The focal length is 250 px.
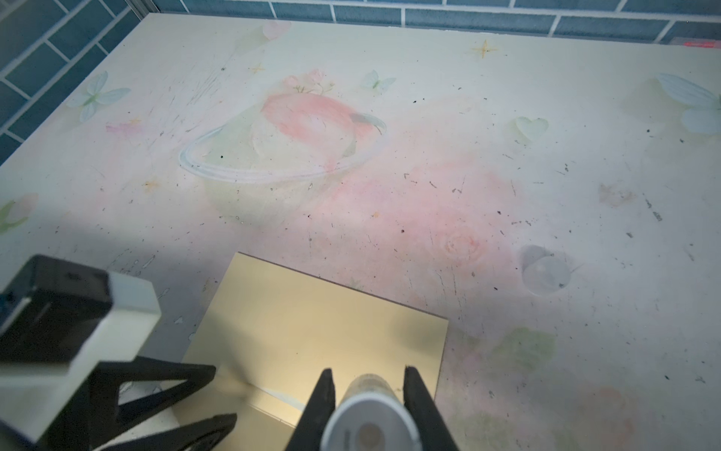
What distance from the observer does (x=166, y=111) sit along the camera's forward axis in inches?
15.13

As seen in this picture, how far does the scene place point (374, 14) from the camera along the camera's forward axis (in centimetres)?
42.5

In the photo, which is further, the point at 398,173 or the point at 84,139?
the point at 84,139

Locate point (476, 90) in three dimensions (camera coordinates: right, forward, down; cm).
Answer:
(13.7, 31.7, -17.1)

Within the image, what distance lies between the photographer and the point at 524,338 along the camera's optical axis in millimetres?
206

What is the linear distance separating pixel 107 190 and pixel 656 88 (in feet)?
2.211

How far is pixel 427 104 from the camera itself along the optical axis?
318mm

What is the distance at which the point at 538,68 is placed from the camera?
317 mm

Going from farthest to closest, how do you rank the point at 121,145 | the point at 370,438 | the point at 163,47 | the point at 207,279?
1. the point at 163,47
2. the point at 121,145
3. the point at 207,279
4. the point at 370,438

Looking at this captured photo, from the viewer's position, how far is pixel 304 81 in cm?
36.8

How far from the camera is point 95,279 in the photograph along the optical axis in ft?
0.377

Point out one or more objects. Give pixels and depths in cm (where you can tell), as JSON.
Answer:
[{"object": "white glue stick", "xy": [371, 413], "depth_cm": 7.2}, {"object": "clear round cap", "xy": [543, 273]}]

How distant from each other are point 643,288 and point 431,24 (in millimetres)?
426

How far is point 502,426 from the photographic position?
186mm

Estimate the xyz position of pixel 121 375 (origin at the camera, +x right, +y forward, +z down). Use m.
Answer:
(-0.157, 0.162, 0.083)

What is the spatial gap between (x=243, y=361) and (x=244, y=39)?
476mm

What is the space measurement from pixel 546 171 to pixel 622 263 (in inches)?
3.94

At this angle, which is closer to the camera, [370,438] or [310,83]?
[370,438]
